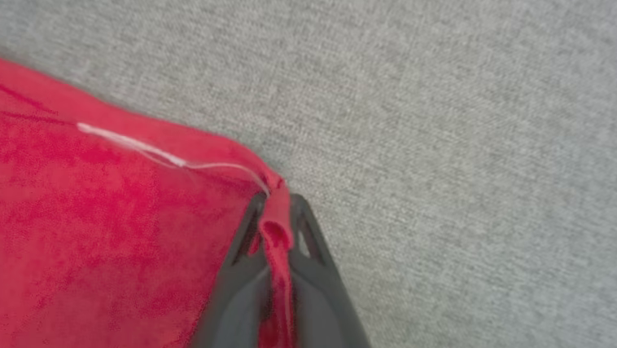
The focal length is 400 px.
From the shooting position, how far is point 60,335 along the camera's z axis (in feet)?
0.31

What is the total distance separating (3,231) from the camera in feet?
0.30

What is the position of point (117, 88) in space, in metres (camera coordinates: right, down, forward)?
(-0.052, -0.023, 0.103)

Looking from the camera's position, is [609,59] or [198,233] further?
[609,59]

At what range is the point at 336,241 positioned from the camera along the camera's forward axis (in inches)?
4.38

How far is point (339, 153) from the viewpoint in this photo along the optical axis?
0.11 metres

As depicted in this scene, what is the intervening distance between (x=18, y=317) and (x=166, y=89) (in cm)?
7.0

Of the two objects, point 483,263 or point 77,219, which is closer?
point 77,219

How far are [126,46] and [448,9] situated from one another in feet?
0.30

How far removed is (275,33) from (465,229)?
7.6 cm

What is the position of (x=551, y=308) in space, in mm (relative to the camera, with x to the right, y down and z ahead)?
(68, 38, 120)

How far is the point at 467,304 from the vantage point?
11.7 cm

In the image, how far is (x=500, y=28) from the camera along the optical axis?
122mm

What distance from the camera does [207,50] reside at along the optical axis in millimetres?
108

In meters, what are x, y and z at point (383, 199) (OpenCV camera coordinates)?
(0.020, 0.007, 0.114)

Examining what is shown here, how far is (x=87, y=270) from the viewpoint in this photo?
96 mm

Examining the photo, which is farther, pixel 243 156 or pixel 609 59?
pixel 609 59

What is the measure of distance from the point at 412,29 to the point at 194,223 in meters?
0.08

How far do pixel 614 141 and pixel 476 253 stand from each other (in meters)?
0.05

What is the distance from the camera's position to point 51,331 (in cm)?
9.4

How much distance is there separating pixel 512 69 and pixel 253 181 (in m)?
0.08
